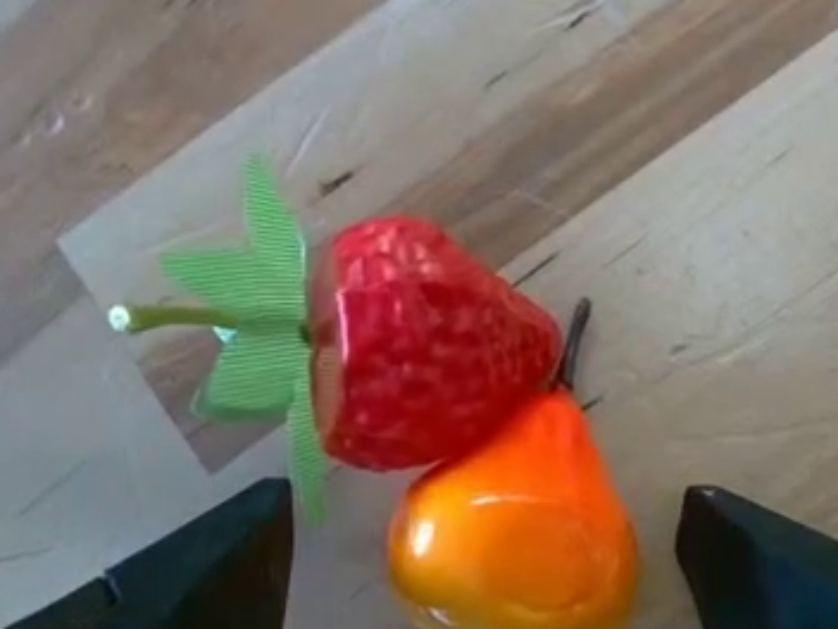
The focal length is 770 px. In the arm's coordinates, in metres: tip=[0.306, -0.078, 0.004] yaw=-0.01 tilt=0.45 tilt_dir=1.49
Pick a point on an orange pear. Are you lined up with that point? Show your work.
Orange pear: at (517, 551)
Spot straight below the gripper: (485, 521)
Gap right in the picture ~ 0.001 m
Gap up in the picture ~ -0.002 m
Picture right, in the arm's axes = (cos(yaw), sin(yaw)) = (cos(-0.01), sin(-0.01)) = (1.000, -0.010)
Picture up, in the arm's axes = (-sin(yaw), cos(yaw)) = (0.010, 1.000)
Move = gap right * picture right + gap up * picture up = 0.001 * (1.000, -0.010) + (-0.002) * (0.010, 1.000) = (0.001, -0.002) m
Target = tip + move = (0.306, -0.078) + (0.001, -0.002) = (0.307, -0.080) m
Distance to move = sqrt(0.001**2 + (-0.002)**2) = 0.002 m
Lined up (within 0.02 m)? 0.002 < 0.02, so yes
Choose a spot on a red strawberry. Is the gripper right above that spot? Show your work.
Red strawberry: at (434, 346)
Spot straight below the gripper: (485, 521)
Gap right in the picture ~ -0.008 m
Gap up in the picture ~ 0.021 m
Picture right, in the arm's axes = (cos(yaw), sin(yaw)) = (cos(-0.01), sin(-0.01)) = (1.000, -0.010)
Picture up, in the arm's axes = (-sin(yaw), cos(yaw)) = (0.010, 1.000)
Move = gap right * picture right + gap up * picture up = -0.008 * (1.000, -0.010) + 0.021 * (0.010, 1.000) = (-0.008, 0.021) m
Target = tip + move = (0.306, -0.078) + (-0.008, 0.021) = (0.298, -0.057) m
Distance to move = sqrt((-0.008)**2 + 0.021**2) = 0.022 m
Lined up (within 0.02 m)? 0.022 >= 0.02, so no
